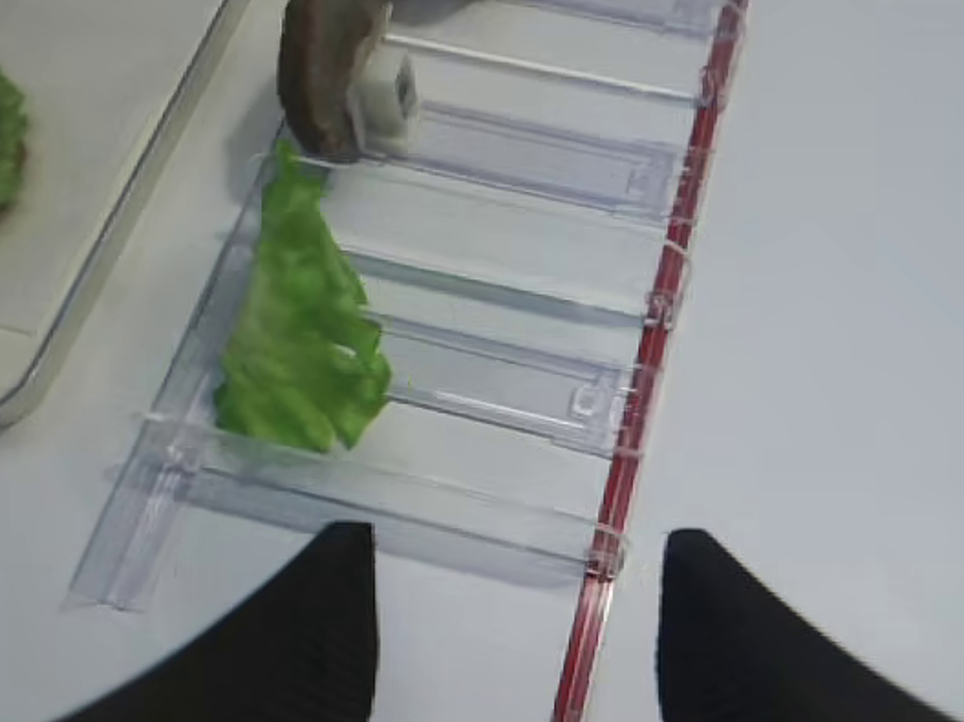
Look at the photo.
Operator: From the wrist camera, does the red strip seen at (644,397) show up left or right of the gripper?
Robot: right
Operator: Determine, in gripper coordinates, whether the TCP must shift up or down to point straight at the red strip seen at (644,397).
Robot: down
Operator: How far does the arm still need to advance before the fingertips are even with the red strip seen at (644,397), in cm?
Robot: 22.6 centimeters
